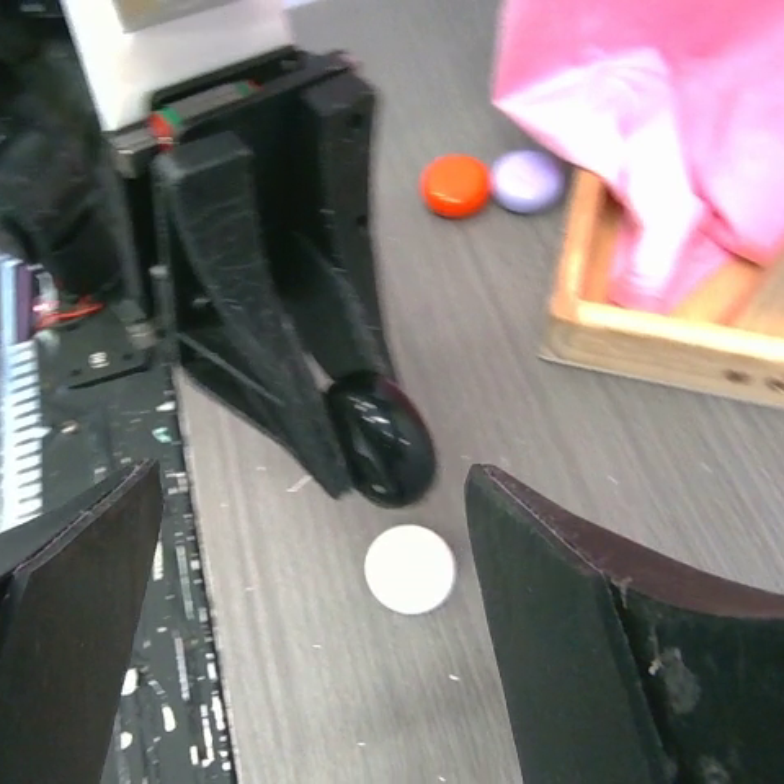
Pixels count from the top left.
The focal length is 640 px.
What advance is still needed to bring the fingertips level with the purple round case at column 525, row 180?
About 12.7 inches.
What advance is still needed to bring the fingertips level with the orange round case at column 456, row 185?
About 12.9 inches.
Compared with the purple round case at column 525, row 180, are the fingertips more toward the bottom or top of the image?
Bottom.
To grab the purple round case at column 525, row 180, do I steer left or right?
Right.
